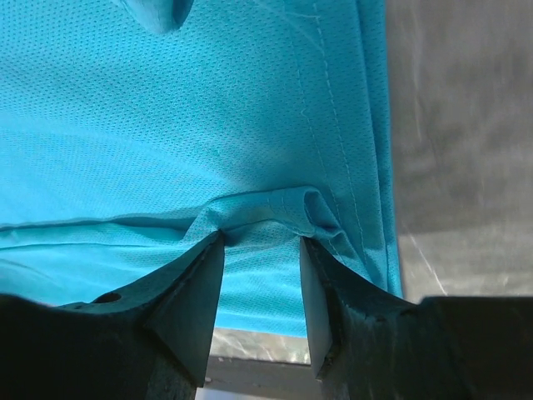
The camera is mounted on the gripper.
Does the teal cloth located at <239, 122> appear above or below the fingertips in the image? above
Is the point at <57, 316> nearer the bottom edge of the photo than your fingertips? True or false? true
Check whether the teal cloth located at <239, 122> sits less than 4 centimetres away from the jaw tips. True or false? false
